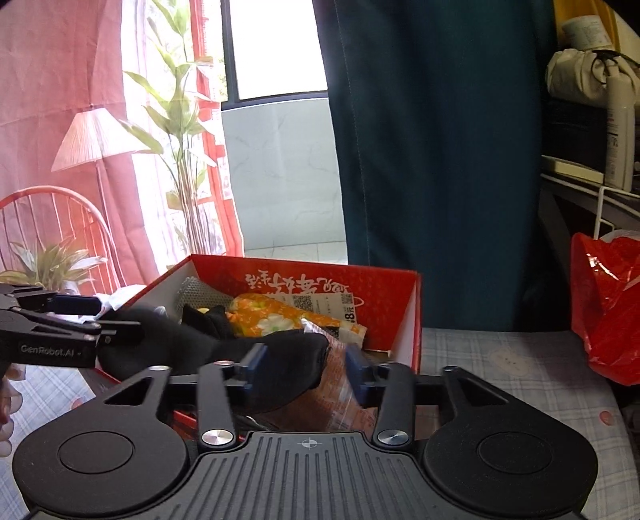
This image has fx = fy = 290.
what is distance of point (320, 237) to the camera
Around 2.05 meters
Would point (315, 260) be farther from the viewpoint than point (145, 101)? Answer yes or no.
Yes
Is point (234, 101) nearer to the point the photo was taken from than point (70, 265)? Answer yes or no.
No
